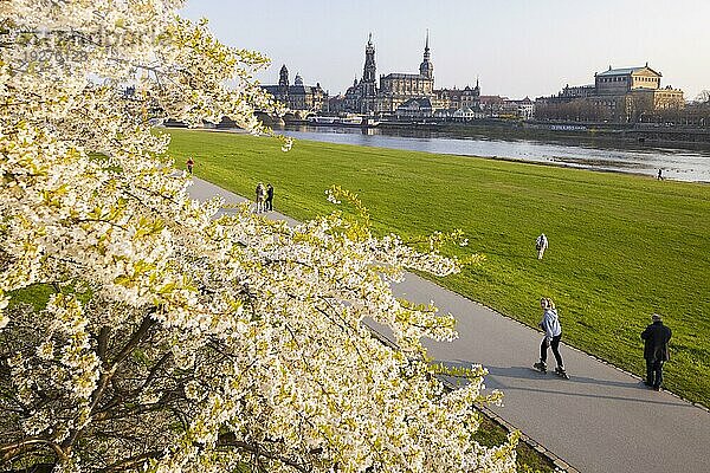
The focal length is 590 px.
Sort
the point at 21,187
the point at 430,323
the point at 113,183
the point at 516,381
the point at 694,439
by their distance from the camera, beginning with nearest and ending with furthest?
1. the point at 21,187
2. the point at 113,183
3. the point at 430,323
4. the point at 694,439
5. the point at 516,381

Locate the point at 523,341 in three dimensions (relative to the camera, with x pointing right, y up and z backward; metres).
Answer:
(3.64, -2.26, -12.78)

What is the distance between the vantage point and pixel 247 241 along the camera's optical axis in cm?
532

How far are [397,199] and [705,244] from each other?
14.6 metres

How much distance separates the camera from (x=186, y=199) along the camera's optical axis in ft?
13.9

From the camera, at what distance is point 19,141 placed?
295 centimetres

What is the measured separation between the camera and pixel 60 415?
4785 mm

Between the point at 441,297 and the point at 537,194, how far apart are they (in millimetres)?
22436

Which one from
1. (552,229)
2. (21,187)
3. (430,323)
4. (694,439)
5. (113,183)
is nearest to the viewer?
(21,187)

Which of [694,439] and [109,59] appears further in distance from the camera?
[694,439]

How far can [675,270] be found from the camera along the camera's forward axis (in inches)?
798

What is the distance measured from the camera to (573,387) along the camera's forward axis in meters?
10.7

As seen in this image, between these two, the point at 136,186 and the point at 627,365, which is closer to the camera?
the point at 136,186

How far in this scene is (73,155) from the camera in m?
3.30

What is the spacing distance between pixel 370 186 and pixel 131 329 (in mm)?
30797

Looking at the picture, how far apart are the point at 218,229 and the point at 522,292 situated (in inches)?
542

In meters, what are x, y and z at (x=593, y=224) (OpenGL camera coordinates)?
(11.08, 0.58, -27.52)

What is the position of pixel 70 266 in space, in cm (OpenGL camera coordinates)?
(-191, -20, -398)

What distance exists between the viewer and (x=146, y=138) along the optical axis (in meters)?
6.59

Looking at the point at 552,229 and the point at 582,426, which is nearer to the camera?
the point at 582,426

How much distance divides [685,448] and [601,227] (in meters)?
19.4

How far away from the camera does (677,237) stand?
2538cm

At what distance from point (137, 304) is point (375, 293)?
6.63 ft
